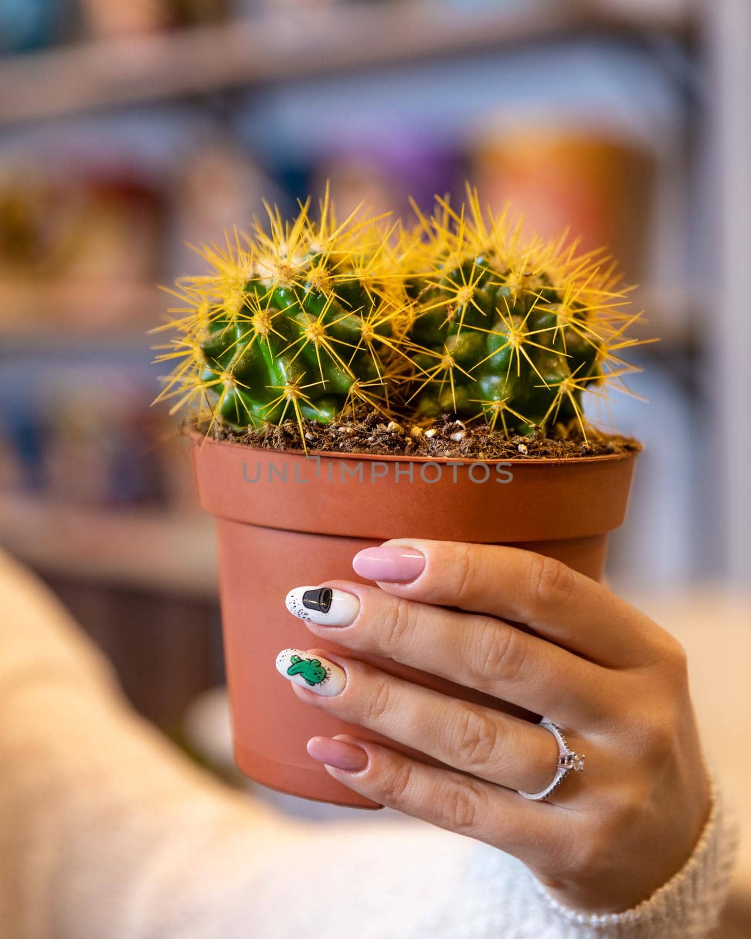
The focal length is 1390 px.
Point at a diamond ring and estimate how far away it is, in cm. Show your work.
Pixel: (561, 764)
Endpoints: (541, 801), (562, 732)
Span in pixels = sqrt((562 - 541)^2 + (801 - 732)^2) = 72 px
Physical span ≈ 1.7 cm
Depth = focal length * physical span / span in pixels = 1390 * 1.7 / 72 = 32.8 cm
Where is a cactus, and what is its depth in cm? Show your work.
Pixel: (398, 323)
Endpoints: (169, 323), (631, 323)
Span in pixels = 631 - 169 = 462 px
Physical span ≈ 11.5 cm
Depth = focal length * physical span / span in pixels = 1390 * 11.5 / 462 = 34.6 cm
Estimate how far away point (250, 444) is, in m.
0.345
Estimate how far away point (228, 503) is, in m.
0.359
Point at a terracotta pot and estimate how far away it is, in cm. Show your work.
Pixel: (354, 516)
Endpoints: (226, 641), (632, 456)
Span in pixels = sqrt((632 - 226)^2 + (641 - 456)^2) = 446 px
Physical span ≈ 11.1 cm
Depth = focal length * physical span / span in pixels = 1390 * 11.1 / 446 = 34.6 cm
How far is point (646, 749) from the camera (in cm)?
33.4
